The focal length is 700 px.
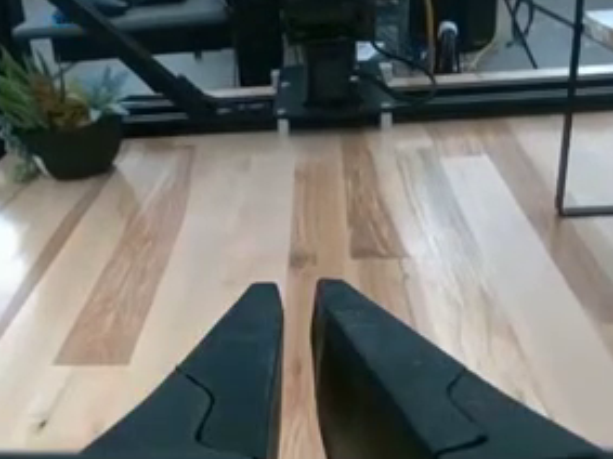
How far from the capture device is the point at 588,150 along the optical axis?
2.135ft

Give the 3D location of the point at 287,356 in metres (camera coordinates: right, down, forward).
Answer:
(-0.012, 0.071, 0.401)

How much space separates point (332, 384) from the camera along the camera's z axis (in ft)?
0.316

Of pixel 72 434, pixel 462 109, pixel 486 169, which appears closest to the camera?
pixel 72 434

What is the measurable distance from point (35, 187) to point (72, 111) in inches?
3.45

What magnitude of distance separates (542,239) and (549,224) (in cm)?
2.5

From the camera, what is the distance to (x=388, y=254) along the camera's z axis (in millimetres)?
501

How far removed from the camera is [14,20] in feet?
2.316

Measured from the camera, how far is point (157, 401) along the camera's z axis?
68 mm

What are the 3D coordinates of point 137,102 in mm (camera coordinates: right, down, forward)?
(-193, -144, 777)

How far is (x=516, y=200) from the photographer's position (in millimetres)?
566

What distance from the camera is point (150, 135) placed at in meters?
0.767

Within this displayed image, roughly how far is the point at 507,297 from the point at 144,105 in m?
0.488

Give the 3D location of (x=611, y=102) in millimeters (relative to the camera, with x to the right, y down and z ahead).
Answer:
(311, -131, 752)

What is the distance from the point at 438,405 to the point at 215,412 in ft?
0.070

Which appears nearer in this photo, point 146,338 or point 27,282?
point 146,338

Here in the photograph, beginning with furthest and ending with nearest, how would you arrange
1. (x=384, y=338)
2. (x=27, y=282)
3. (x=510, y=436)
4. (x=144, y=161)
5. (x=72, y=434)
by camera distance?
(x=144, y=161) > (x=27, y=282) > (x=72, y=434) > (x=384, y=338) > (x=510, y=436)

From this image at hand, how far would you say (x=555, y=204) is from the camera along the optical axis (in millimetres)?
559

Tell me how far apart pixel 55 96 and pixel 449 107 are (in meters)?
0.402

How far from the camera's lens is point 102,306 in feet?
1.491

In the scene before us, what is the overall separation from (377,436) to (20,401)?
1.128 feet

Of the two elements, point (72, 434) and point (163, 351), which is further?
point (163, 351)
